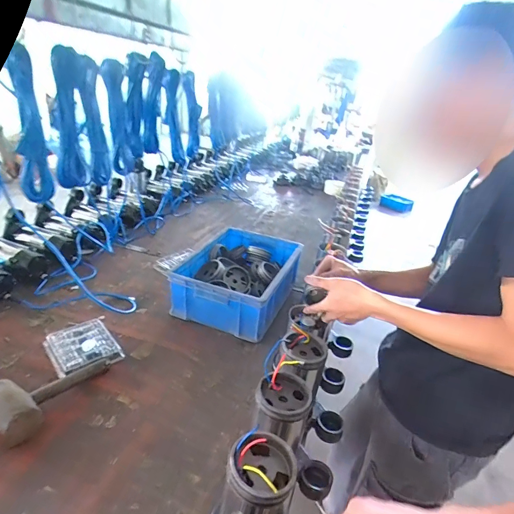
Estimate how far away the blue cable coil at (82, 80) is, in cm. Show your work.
Edges: (72, 47), (79, 186)
Real span ≈ 38.4 cm
Span in pixels = √((79 - 72)² + (186 - 47)²) = 139 px
Focal length ≈ 360 px
Depth = focal length · real span / span in pixels = 360 · 38.4 / 139 = 99.5 cm
